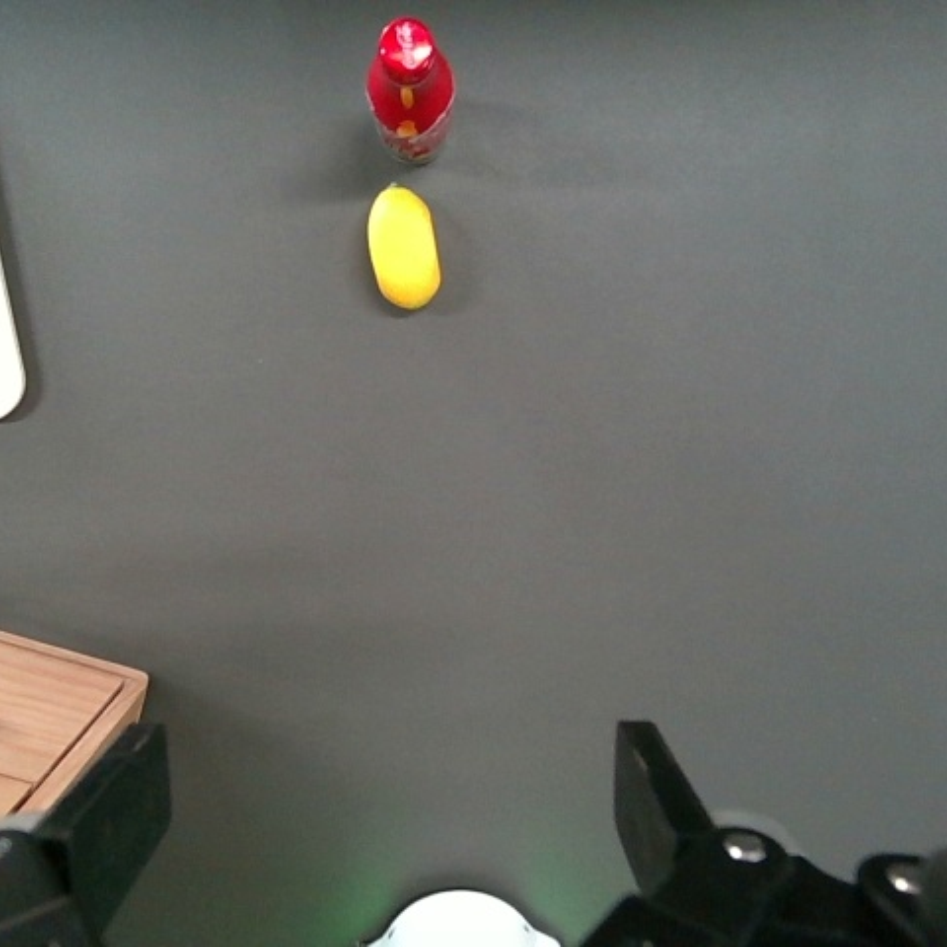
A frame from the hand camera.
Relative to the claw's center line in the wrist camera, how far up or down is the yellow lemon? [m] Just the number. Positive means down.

-0.164

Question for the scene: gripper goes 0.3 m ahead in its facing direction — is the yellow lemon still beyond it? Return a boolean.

true

